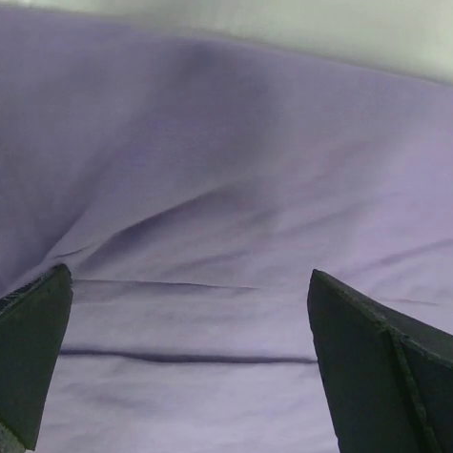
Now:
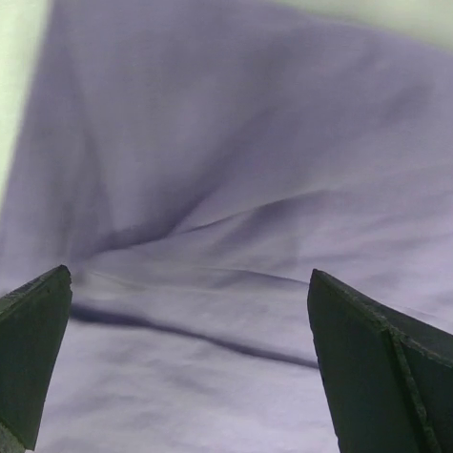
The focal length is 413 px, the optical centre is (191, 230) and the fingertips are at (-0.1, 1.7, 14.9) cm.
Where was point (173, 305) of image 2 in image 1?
[77, 327]
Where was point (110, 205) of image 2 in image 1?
out of view
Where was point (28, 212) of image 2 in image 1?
out of view
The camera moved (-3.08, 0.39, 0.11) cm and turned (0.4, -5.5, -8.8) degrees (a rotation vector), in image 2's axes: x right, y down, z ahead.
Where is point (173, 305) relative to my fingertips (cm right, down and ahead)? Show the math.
In image 1: (77, 327)
Lens distortion: small
Without the rotation = (77, 327) rotated by (-0.4, 5.5, 8.8) degrees = (105, 313)
Parallax in x = 105 - 173 = -68 px
Pixels from centre = 105 - 191 = -86 px
Depth = (focal length × move right - pixels from centre × move ahead) / parallax = (413 × (-3.08) - (-86) × 0.11) / (-68) = (-1272.04 - (-9.46)) / (-68) = -1262.58 / (-68) = 18.6 cm
Right of the camera = (x - centre x) × depth / focal length = (173 - 191) × 18.6 / 413 = -0.8 cm
Down from the camera = (y - centre y) × depth / focal length = (305 - 230) × 18.6 / 413 = 3.4 cm
Offset = (right, down, depth) - fingertips = (-0.8, 3.4, 18.6) - (-0.1, 1.7, 14.9) = (-0.7, 1.7, 3.7) cm
Between the fingers? no
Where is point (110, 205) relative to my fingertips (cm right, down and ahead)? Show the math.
In image 1: out of view, so can't triangulate
Depth by eye ≈ 15.5 cm
Right of the camera = (x - centre x) × depth / focal length = (110 - 191) × 15.5 / 413 = -3.0 cm
Down from the camera = (y - centre y) × depth / focal length = (205 - 230) × 15.5 / 413 = -0.9 cm
Offset = (right, down, depth) - fingertips = (-3.0, -0.9, 15.5) - (-0.1, 1.7, 14.9) = (-2.9, -2.6, 0.6) cm
Between the fingers? no
